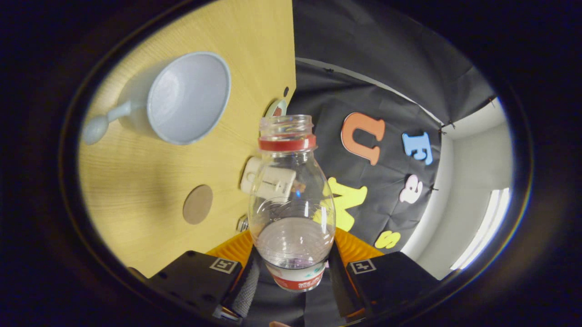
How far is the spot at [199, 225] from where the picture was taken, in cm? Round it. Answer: From the lens, the spot at [199, 225] is about 35 cm away.
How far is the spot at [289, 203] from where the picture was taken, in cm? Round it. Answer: From the lens, the spot at [289, 203] is about 8 cm away.
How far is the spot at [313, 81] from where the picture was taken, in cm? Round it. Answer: From the lens, the spot at [313, 81] is about 79 cm away.
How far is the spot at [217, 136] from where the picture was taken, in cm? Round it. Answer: From the lens, the spot at [217, 136] is about 34 cm away.
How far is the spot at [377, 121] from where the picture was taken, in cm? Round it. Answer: From the lens, the spot at [377, 121] is about 85 cm away.
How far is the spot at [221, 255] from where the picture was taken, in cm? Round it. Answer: From the lens, the spot at [221, 255] is about 8 cm away.
